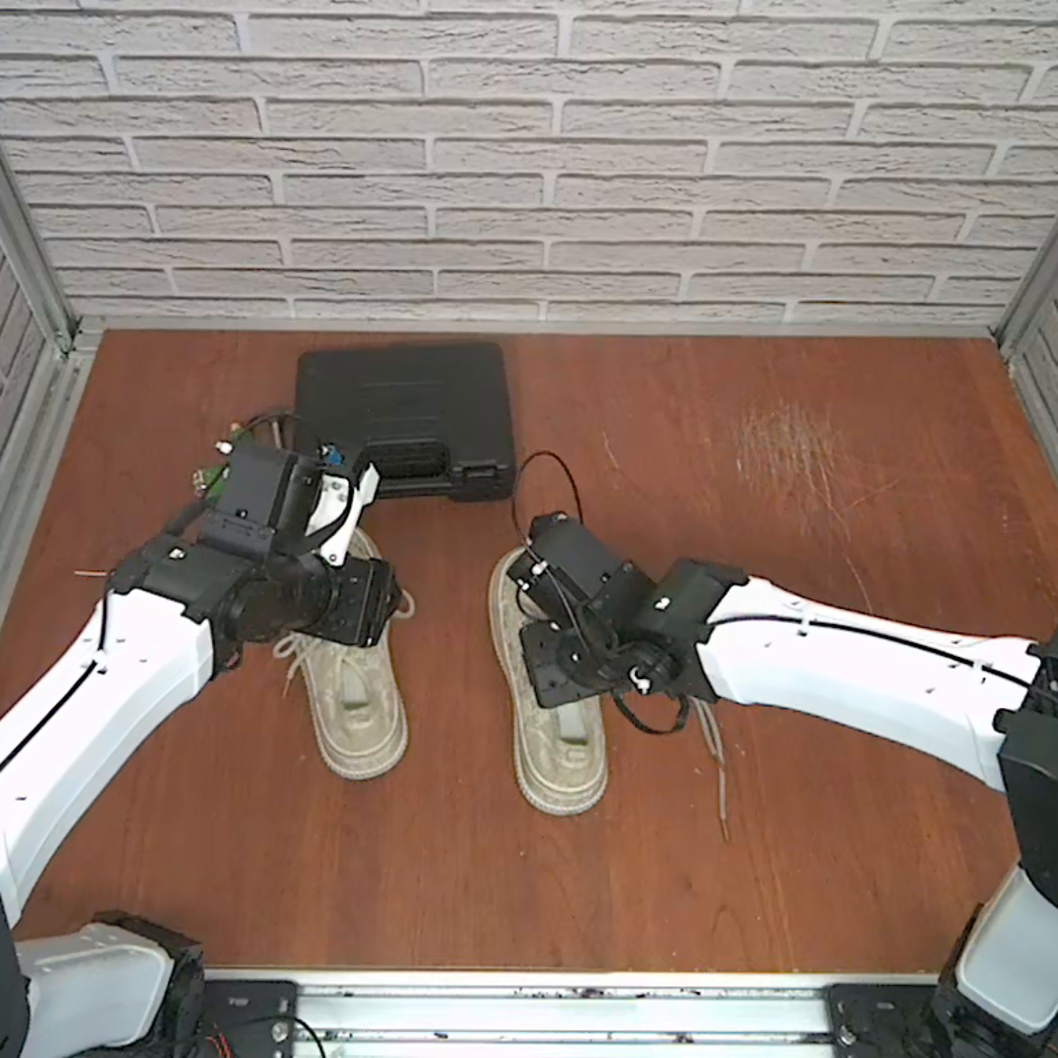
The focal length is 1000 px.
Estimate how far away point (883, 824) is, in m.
0.86
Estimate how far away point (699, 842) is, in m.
0.85
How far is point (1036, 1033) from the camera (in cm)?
62.6
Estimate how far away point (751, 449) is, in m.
1.12
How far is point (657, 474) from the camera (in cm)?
110.2
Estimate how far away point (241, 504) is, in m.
0.65
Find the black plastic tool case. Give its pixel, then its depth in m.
(422, 412), 1.101 m
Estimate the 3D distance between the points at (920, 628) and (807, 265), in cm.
74.6
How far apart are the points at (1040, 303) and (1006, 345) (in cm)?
7.4
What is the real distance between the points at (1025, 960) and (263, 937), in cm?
55.3
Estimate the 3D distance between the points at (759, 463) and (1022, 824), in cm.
65.7
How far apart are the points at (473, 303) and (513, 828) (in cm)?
63.8
